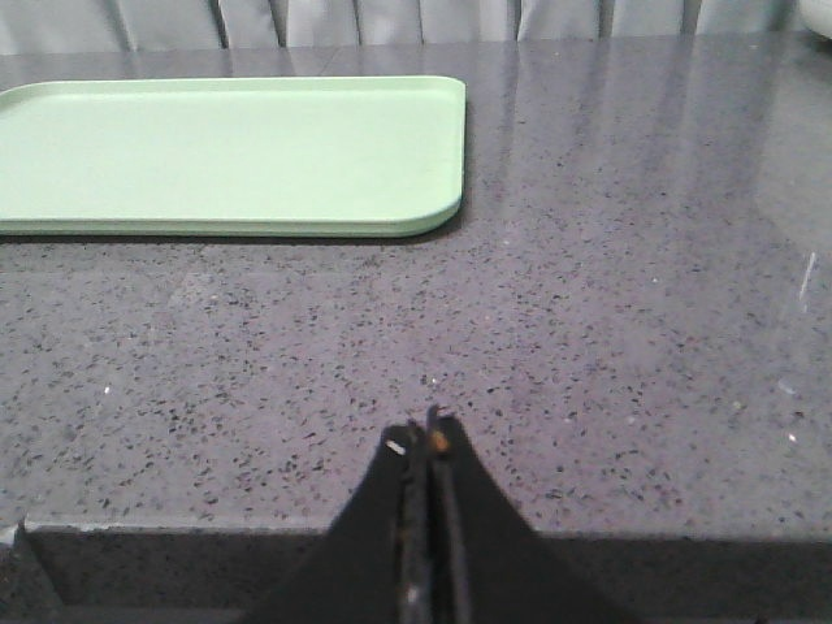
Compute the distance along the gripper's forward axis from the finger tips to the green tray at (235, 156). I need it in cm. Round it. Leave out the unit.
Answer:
32
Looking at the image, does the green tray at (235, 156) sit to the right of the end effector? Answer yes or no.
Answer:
No.
